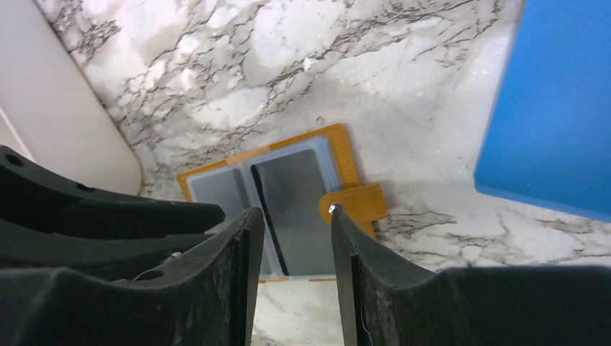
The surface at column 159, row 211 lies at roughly 7.2 inches from the camera.
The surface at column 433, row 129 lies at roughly 6.9 inches from the camera.
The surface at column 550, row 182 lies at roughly 6.0 inches from the camera.
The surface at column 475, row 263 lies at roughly 7.1 inches from the camera.
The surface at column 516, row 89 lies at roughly 5.9 inches from the camera.
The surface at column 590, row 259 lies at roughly 6.1 inches from the camera.
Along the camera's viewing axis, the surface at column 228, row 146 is 9.7 inches out.
